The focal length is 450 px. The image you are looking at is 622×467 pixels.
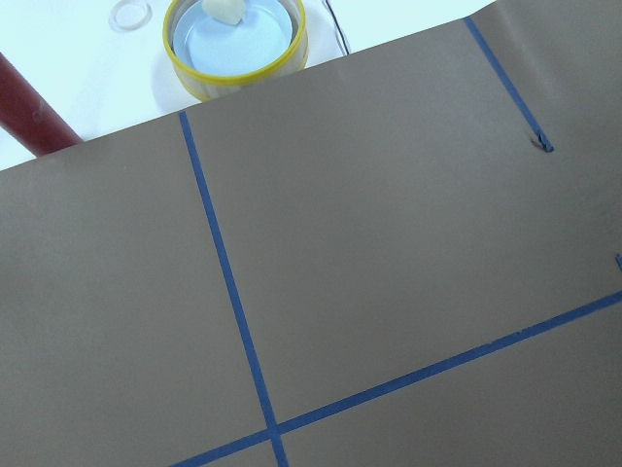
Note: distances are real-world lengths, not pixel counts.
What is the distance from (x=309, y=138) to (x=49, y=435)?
0.42m

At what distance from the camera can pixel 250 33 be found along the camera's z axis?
621mm

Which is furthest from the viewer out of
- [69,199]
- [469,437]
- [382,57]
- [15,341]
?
[382,57]

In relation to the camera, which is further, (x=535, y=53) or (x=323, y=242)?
(x=535, y=53)

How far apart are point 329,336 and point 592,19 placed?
1.726 ft

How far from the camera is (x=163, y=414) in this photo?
0.45 m

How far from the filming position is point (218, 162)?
54.3cm

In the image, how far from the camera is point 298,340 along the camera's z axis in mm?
470

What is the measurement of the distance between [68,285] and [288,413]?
0.921 feet

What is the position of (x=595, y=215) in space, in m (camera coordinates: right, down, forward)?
(0.312, -0.022, 0.494)

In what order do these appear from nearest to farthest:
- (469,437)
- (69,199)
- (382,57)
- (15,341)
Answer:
(469,437) → (15,341) → (69,199) → (382,57)

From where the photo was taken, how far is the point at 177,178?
0.54 meters

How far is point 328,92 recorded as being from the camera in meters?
0.57

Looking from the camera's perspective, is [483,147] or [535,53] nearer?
[483,147]

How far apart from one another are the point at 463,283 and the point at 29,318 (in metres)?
0.47

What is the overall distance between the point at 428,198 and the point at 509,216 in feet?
0.30

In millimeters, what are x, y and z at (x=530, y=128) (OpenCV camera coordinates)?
(259, -126, 533)

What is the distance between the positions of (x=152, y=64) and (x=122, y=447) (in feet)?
1.61

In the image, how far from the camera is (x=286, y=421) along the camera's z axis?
444mm

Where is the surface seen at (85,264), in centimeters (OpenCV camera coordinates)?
(-25.5, 3.2, 50.9)

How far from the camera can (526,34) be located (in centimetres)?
57.9

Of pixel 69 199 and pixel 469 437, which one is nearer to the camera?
pixel 469 437

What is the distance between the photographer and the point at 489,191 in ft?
1.67
